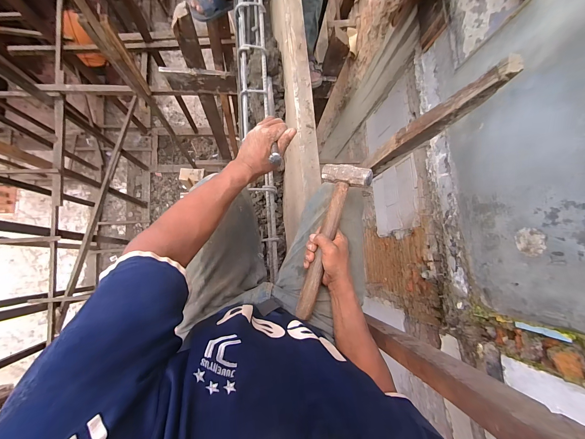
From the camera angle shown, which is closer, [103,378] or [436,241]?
[103,378]

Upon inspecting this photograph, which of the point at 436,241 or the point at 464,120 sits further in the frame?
the point at 436,241

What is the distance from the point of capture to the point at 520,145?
0.952 m

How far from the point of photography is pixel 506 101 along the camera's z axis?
98.9 centimetres

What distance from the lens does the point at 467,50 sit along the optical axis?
3.800 feet

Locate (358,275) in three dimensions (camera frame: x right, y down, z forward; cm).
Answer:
(14.1, 11.9, 54.6)

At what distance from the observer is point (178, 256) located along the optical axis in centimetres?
36.8

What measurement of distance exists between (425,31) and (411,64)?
22.3 centimetres

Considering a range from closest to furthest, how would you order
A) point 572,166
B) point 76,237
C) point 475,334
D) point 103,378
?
point 103,378
point 572,166
point 475,334
point 76,237

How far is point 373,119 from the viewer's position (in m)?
2.210

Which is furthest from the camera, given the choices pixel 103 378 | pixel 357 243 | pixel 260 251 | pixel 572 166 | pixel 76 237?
pixel 76 237

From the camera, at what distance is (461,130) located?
1.206 meters

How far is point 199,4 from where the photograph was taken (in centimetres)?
114.2

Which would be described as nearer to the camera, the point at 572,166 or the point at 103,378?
the point at 103,378

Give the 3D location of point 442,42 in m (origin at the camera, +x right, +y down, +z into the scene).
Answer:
(0.764, -0.901, 1.312)

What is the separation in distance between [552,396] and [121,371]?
1282 mm

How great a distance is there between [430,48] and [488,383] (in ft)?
5.244

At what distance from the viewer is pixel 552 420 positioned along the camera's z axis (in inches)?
13.92

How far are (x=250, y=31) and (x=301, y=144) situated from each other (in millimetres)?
615

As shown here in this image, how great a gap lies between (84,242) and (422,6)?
3082 mm

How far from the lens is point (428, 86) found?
4.769 ft

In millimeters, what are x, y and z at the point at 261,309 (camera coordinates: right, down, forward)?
(-55, 158, 454)

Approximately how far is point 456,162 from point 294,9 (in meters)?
1.013
